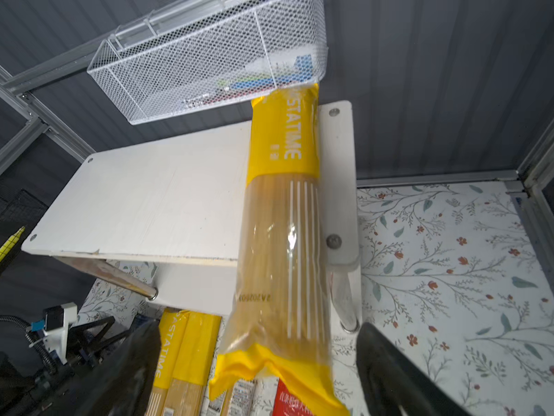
- Depth estimate for the point at 512,374, please. Reply in plain English.
- The distance from the camera to the point at 512,374 is 38.3 centimeters.
- I need the actual distance from the point at 323,332 to the point at 395,378, not the on-screen one. Reply in plain English.
- The Euclidean distance from the point at 323,332 to the point at 395,378 measures 7.5 centimeters.
- Is the point at 92,203 nearer to the point the photo was taken from than the point at 323,332? Yes or no?
- No
- What's the depth of the point at 155,314 in this frame? Reply in plain English.
- The camera's distance to the point at 155,314 comes out to 60.7 centimeters.
- the depth at the point at 419,41? Reply in plain English.
- The point at 419,41 has a depth from the camera of 38.7 centimeters.
- Camera distance of the point at 395,378? Reply in plain English.
- The range from the camera to the point at 395,378 is 7.4 centimeters.
- What's the 3D distance the point at 92,203 to the point at 155,314? Reply in plain English.
- The segment joining the point at 92,203 and the point at 155,314 has a length of 38.1 centimeters.
